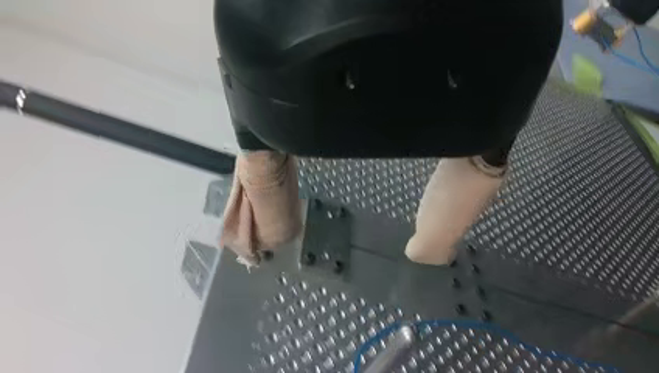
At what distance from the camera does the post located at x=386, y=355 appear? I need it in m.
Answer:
Roughly 0.28 m.
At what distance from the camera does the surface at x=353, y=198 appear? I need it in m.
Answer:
Roughly 0.57 m.
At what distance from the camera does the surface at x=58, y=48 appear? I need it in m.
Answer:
Roughly 0.61 m.
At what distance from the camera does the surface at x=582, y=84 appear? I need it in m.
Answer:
Roughly 1.16 m.
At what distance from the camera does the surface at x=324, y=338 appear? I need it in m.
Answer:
Roughly 0.42 m.
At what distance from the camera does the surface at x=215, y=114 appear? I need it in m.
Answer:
Roughly 0.63 m.
